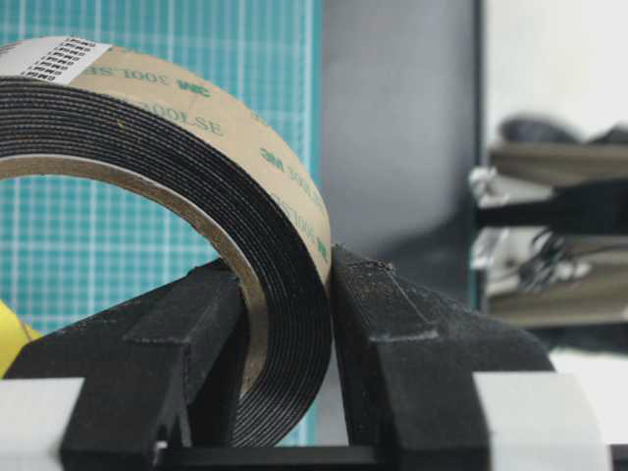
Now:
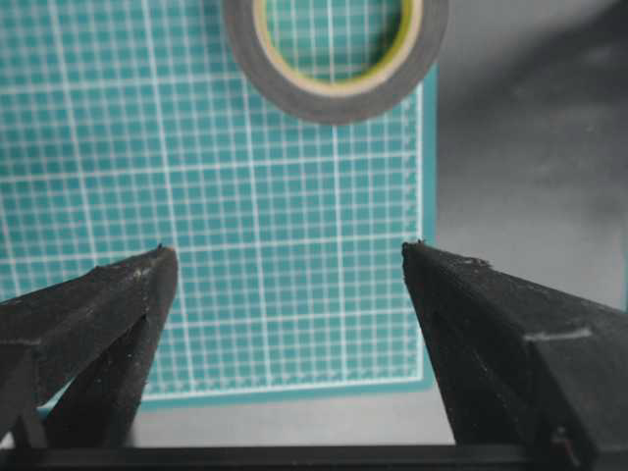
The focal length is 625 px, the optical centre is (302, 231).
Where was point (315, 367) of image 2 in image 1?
out of view
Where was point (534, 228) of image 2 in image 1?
hidden
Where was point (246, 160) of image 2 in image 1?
hidden
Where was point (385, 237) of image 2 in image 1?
hidden
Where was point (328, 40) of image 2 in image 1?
hidden
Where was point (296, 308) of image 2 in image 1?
hidden
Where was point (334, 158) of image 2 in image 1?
hidden
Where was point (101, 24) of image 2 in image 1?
[54, 199]
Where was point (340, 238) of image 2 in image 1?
hidden
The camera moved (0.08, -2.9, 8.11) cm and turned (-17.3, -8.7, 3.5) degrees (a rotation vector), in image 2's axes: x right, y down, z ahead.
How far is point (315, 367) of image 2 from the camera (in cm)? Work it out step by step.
In image 1: out of view, so can't triangulate
Depth by eye ≈ 40.7 cm
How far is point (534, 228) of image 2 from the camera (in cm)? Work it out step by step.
In image 1: hidden, so can't triangulate
Depth by eye ≈ 38.6 cm
